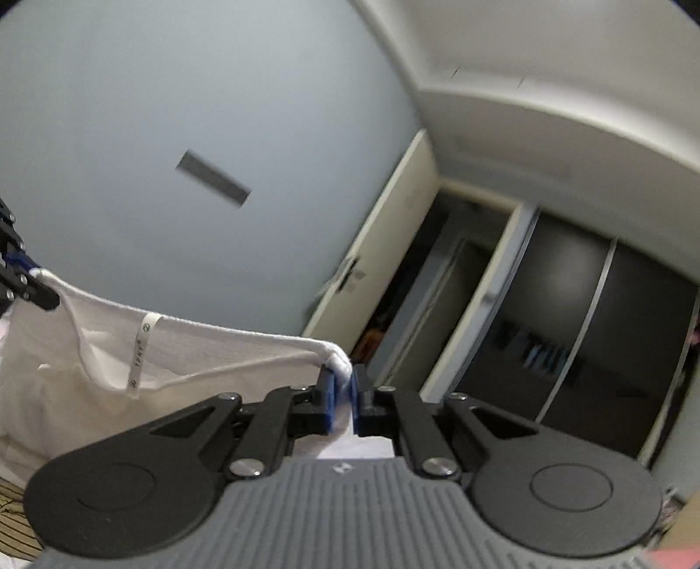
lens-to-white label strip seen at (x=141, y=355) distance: 13cm
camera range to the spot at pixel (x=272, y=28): 126cm
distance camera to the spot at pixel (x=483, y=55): 145cm
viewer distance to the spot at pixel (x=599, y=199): 164cm
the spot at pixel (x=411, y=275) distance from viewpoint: 353cm
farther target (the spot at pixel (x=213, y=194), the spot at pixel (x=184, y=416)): The spot at pixel (x=213, y=194)
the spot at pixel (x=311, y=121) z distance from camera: 166cm
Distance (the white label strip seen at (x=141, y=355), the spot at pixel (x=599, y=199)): 243cm
